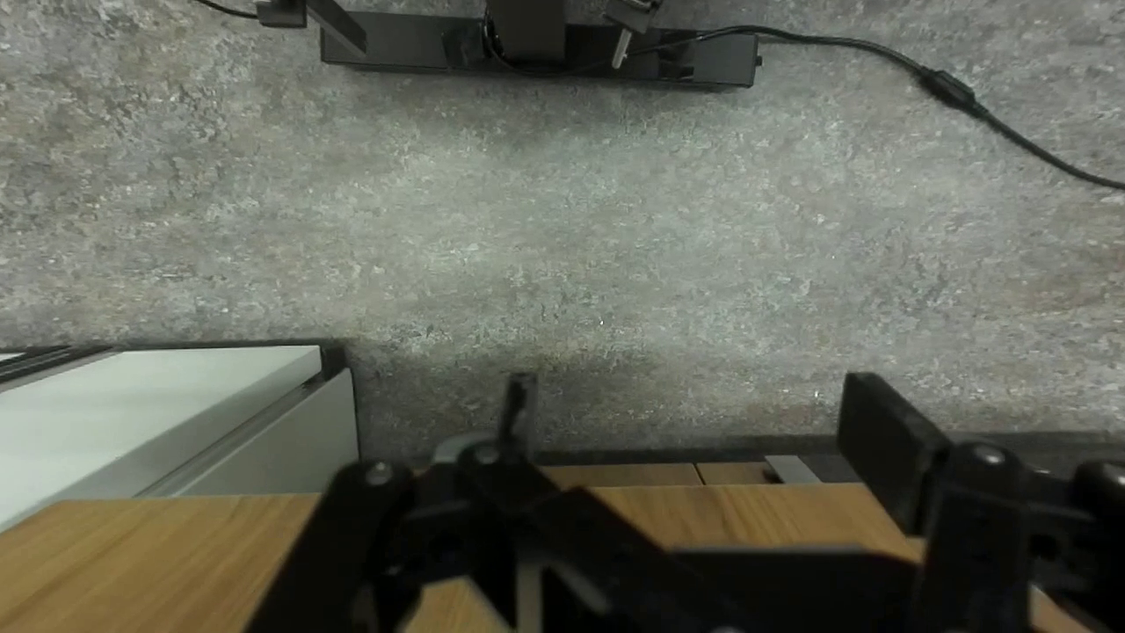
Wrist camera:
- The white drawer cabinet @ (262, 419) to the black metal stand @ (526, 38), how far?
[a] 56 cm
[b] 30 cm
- [a]
